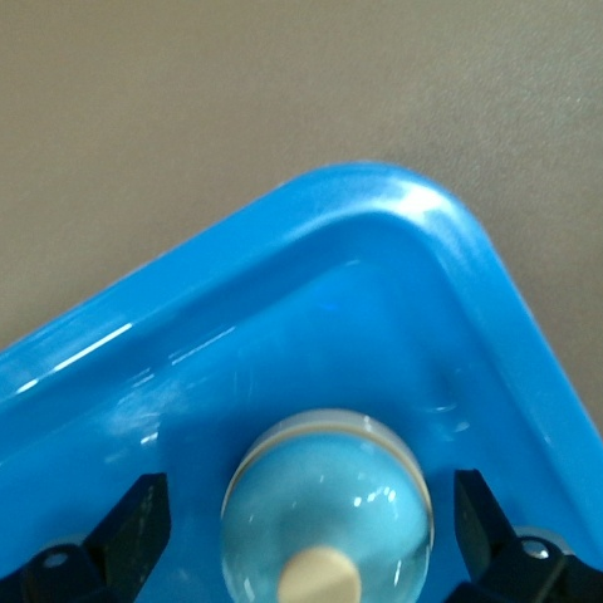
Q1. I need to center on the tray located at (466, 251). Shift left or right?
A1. In this image, the tray located at (466, 251) sits on the gripper's right.

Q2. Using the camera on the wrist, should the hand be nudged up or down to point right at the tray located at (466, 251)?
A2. To line up on the tray located at (466, 251), the camera view shows the gripper should go up.

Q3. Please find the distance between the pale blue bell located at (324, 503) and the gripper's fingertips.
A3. From the fingertips, the distance to the pale blue bell located at (324, 503) comes to 1.8 inches.

